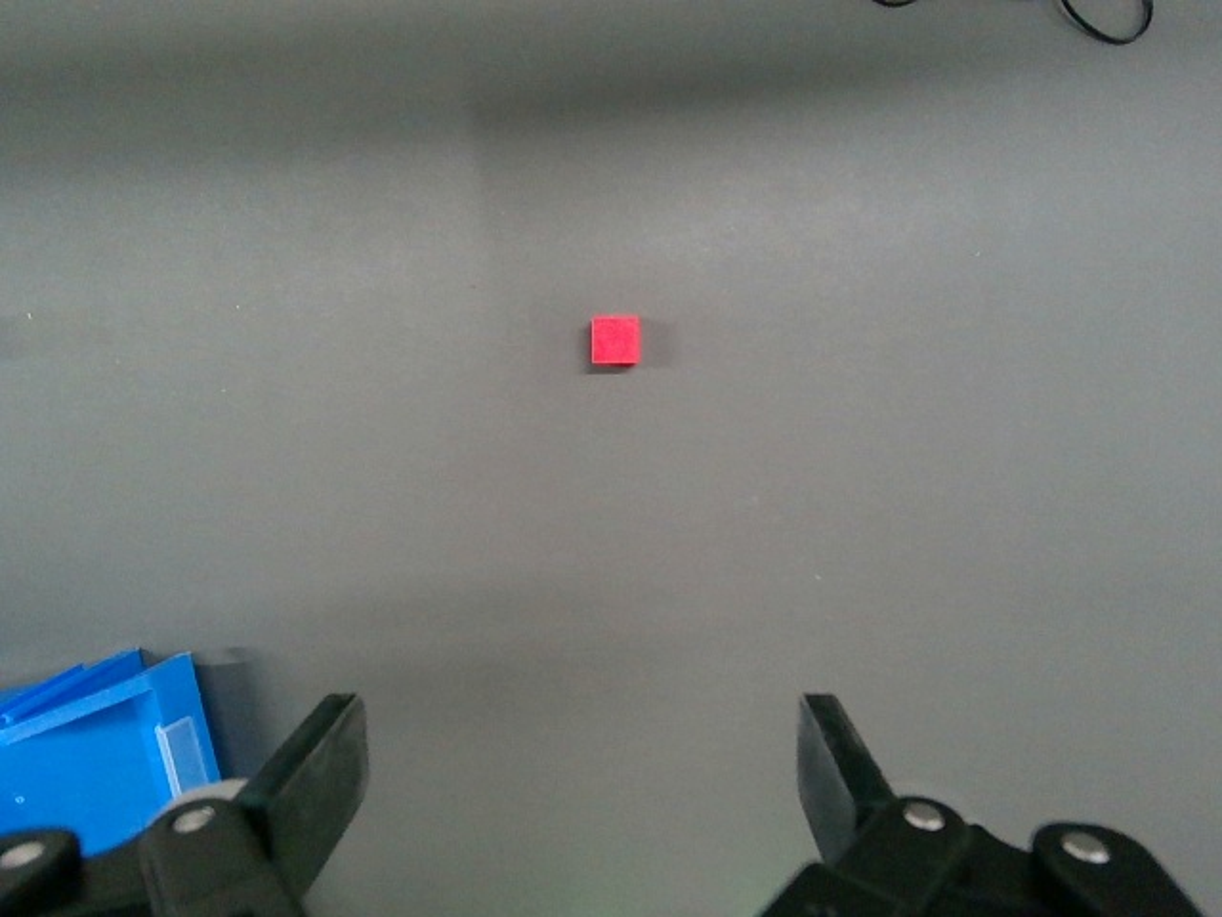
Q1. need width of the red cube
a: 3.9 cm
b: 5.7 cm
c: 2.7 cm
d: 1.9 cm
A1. a: 3.9 cm

